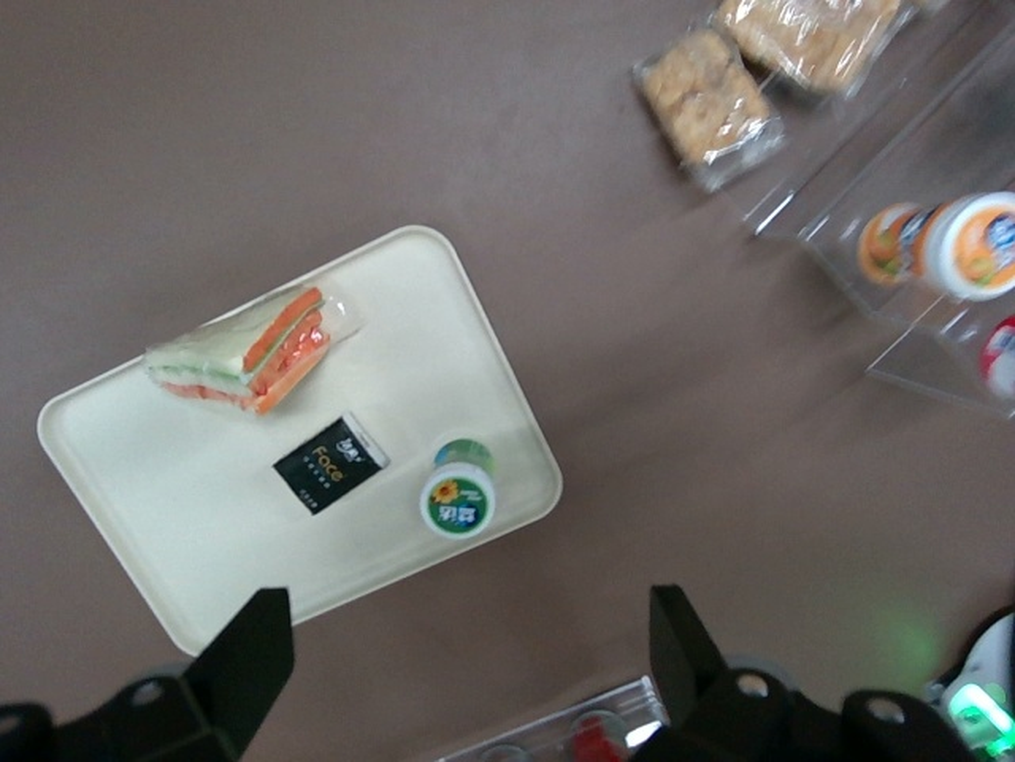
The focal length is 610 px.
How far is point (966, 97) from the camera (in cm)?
46.9
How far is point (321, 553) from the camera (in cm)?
53.5
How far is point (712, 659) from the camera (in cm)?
10.7
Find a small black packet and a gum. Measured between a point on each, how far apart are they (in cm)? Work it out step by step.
Small black packet: at (330, 464), depth ≈ 49.0 cm
Gum: at (457, 500), depth ≈ 44.2 cm
Gap across the image ≈ 10.8 cm
Depth gap = 49.0 − 44.2 = 4.8 cm
Straight-line distance = √(gap across the image² + depth gap²) = √(10.8² + 4.8²) = 11.8 cm
